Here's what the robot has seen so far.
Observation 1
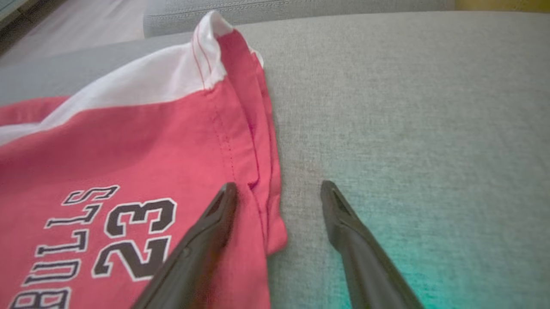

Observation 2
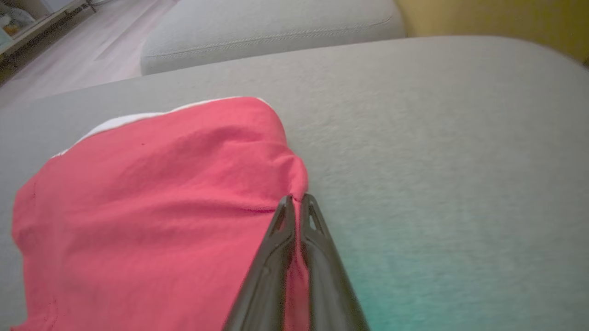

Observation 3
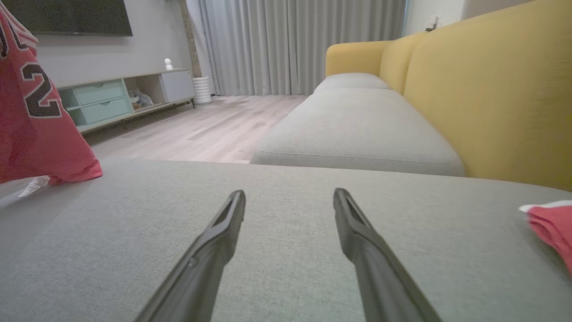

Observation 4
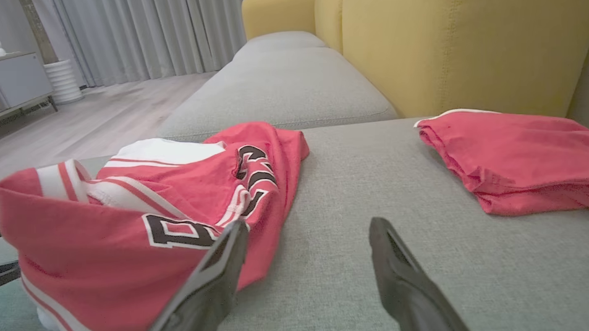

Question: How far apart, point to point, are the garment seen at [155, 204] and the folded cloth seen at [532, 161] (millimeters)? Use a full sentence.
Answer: The real-world distance between the garment seen at [155, 204] and the folded cloth seen at [532, 161] is approximately 301 mm.

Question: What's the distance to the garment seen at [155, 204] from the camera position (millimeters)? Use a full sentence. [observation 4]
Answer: The camera depth at the garment seen at [155, 204] is 187 mm.

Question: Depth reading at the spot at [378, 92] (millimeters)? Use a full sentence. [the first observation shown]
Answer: From where the picture was taken, the spot at [378, 92] is about 125 mm away.

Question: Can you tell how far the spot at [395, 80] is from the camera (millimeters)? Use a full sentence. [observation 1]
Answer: Along the camera's viewing axis, the spot at [395, 80] is 130 mm out.

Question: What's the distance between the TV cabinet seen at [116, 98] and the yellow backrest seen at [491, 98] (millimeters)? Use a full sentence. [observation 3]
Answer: A string stretched from the TV cabinet seen at [116, 98] to the yellow backrest seen at [491, 98] would measure 2554 mm.

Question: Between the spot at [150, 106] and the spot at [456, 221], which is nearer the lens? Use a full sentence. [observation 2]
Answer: Depth-wise, of the spot at [456, 221] and the spot at [150, 106], the nearer is the spot at [456, 221].

